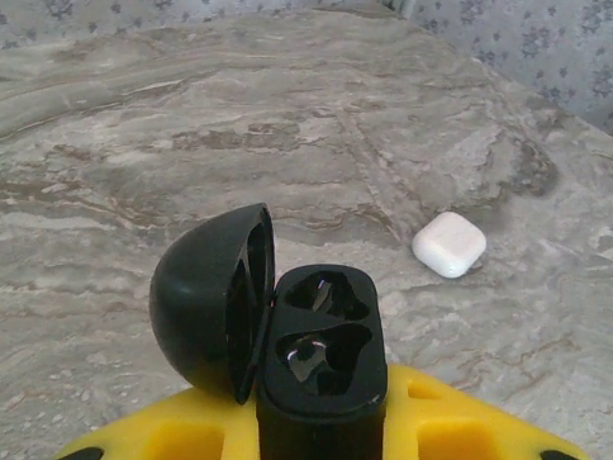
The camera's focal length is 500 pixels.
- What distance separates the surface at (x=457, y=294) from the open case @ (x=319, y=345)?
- 29.3 centimeters.
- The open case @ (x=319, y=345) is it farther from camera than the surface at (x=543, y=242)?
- No.
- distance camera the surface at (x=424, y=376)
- 8.4 centimeters.
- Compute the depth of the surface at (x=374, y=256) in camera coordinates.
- 36.8 centimeters.
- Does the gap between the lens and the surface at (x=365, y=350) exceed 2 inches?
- Yes.
